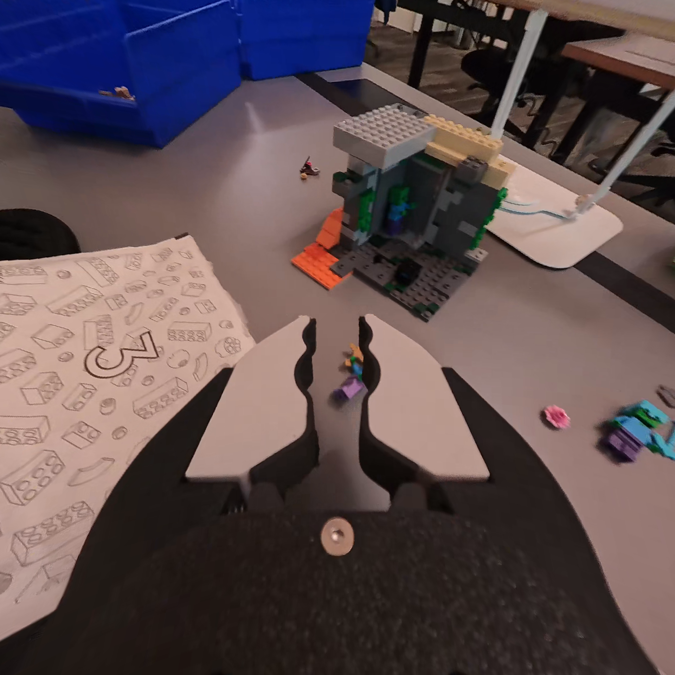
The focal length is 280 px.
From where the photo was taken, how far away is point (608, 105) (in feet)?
3.72

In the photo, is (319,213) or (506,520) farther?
(319,213)

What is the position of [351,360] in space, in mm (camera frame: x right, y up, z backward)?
(9, -16, -198)

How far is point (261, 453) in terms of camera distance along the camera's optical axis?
67 millimetres

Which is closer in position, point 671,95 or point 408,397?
point 408,397

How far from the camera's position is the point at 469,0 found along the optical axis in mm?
1621

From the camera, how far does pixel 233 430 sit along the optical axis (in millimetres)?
73

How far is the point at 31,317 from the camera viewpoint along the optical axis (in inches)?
7.17

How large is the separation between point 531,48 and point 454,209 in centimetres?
21.6

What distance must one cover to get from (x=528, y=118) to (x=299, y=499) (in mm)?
3167

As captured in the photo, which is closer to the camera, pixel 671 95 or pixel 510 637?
pixel 510 637

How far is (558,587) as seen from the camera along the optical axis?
4.6cm

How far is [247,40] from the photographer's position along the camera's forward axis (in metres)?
0.47

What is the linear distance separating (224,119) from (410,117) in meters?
0.34

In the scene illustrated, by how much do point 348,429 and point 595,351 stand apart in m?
0.21

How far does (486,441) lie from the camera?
70 millimetres

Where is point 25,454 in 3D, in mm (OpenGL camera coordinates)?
(-158, -59, -144)

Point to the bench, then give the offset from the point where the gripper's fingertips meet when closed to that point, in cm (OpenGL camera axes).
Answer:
(219, 175), offset (-14.0, 18.2, -19.0)
